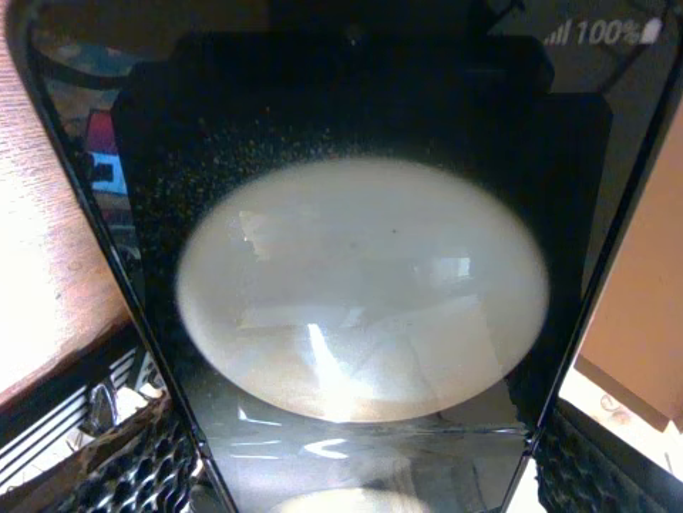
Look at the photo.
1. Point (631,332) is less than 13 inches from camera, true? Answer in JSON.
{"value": false}
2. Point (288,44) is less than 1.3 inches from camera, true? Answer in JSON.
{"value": false}
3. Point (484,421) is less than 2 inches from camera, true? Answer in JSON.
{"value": false}
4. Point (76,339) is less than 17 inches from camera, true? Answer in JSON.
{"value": true}
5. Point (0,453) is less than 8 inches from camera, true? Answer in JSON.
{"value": false}
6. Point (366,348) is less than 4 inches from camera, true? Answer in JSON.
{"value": true}
